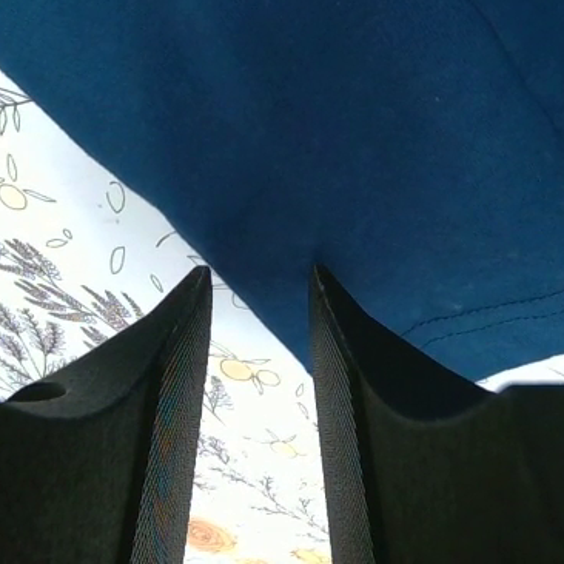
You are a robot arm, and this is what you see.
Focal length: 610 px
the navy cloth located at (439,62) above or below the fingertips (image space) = above
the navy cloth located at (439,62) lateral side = right
